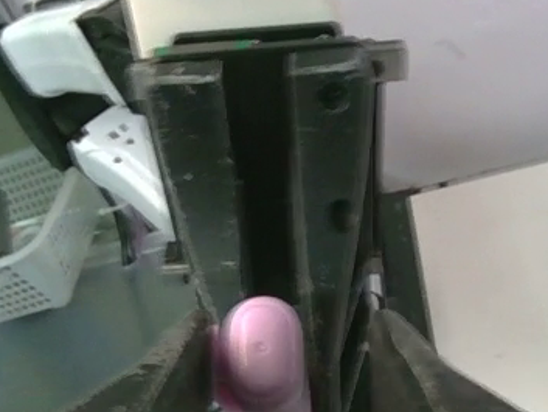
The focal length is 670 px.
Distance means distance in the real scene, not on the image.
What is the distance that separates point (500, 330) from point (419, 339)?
0.460 meters

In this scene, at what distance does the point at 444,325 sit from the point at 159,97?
1.465ft

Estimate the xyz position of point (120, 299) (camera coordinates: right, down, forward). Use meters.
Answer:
(-0.173, 0.106, 0.758)

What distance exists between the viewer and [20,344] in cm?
75.9

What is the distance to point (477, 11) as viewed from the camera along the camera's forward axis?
0.669 metres

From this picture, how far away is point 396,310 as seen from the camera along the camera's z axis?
1.982 feet

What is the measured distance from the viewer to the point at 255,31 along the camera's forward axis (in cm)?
18.8

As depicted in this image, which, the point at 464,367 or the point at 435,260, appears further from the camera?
the point at 435,260

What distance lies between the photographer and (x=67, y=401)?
660 mm

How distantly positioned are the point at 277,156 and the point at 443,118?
0.597m

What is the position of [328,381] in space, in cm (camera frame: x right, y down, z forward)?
(1.5, 4.8, 18.0)

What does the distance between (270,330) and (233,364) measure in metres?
0.010

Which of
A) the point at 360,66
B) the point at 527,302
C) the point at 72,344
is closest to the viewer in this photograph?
the point at 360,66

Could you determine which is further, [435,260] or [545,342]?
[435,260]

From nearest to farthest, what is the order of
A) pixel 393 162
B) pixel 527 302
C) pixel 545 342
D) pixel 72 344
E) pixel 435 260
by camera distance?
1. pixel 545 342
2. pixel 527 302
3. pixel 435 260
4. pixel 72 344
5. pixel 393 162

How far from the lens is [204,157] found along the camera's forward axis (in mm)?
185

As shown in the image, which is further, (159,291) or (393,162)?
(393,162)

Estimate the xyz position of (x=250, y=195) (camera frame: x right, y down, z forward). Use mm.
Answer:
(-6, -3, 193)

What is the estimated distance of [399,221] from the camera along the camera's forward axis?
0.693 m

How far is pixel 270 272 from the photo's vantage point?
197 millimetres

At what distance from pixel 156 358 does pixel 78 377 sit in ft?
2.022

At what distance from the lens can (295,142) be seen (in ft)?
0.599

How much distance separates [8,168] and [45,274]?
0.233 meters
